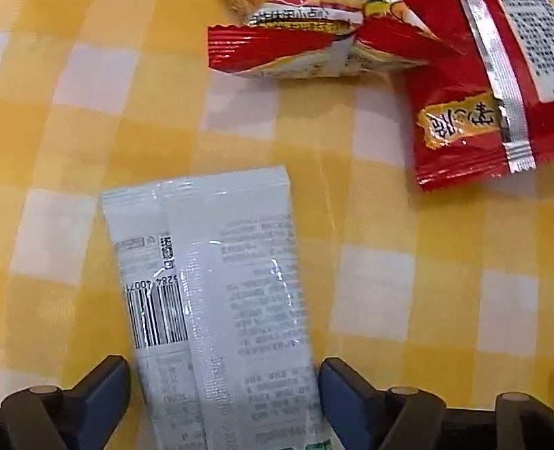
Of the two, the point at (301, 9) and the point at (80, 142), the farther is the point at (80, 142).
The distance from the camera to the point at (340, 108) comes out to 189 millimeters.
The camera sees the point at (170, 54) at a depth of 186 millimeters.
